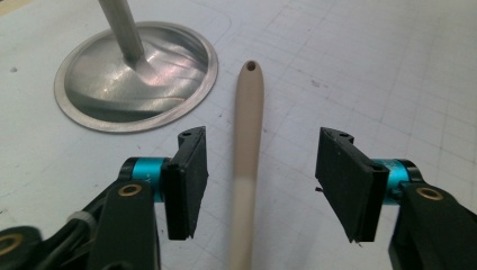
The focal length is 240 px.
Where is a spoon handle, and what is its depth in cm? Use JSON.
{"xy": [245, 169], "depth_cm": 17.1}
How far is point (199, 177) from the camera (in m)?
0.093
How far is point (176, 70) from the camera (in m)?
0.226
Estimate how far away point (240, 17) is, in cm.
28.6
